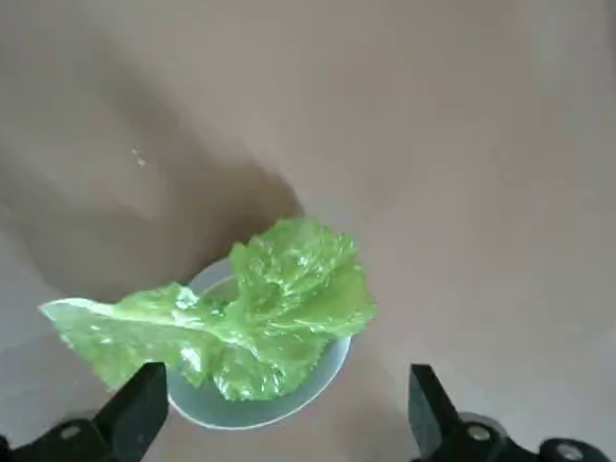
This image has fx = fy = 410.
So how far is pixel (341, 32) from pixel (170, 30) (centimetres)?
9.6 cm
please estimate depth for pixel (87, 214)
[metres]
0.229 m
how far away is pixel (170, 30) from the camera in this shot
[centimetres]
21.0 cm
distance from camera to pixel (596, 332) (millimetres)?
477 mm
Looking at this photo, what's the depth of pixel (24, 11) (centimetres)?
18.7 cm
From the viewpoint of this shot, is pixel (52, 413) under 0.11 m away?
No
